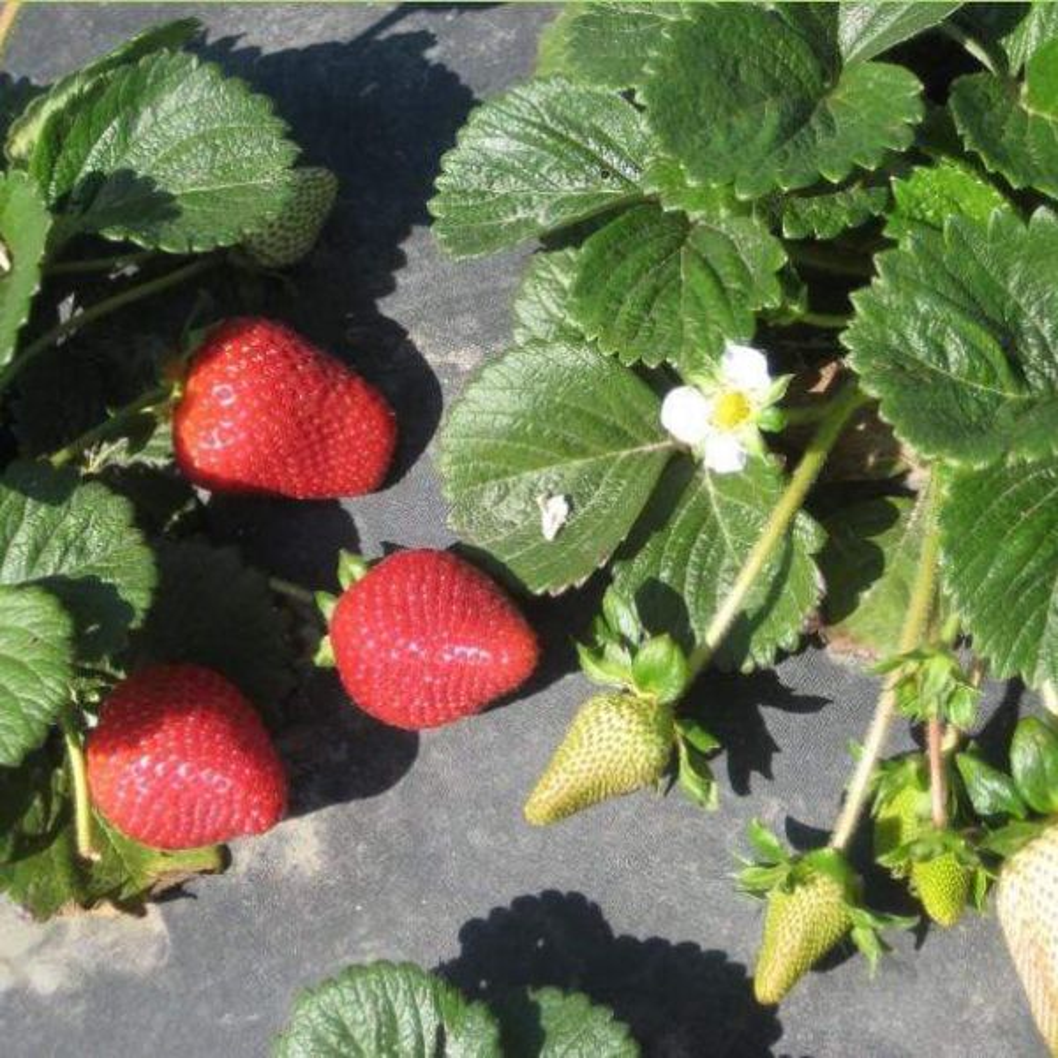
**Question:** How far away does the young leaf @ x=166, y=157 sit from the point where this was shot? Round it.
**Answer:** 0.54 metres.

**Question:** If I'm looking through this camera, how far away is the ripe red strawberry @ x=279, y=417? Round it.
**Answer:** 0.53 metres.

**Question:** From this vantage point, how far off is the unripe green strawberry @ x=603, y=755? Round it.
**Answer:** 0.49 metres.

**Question:** Can you estimate how far the unripe green strawberry @ x=603, y=755 is from the green stem @ x=891, y=681? Round it.
**Answer:** 0.06 metres.

**Question:** At what distance from the camera does the green stem @ x=891, y=681 appear? Round it.
**Answer:** 0.50 metres.

**Question:** how far is the ripe red strawberry @ x=279, y=417 from the young leaf @ x=166, y=157 in real life
Round it.
**Answer:** 0.06 metres.

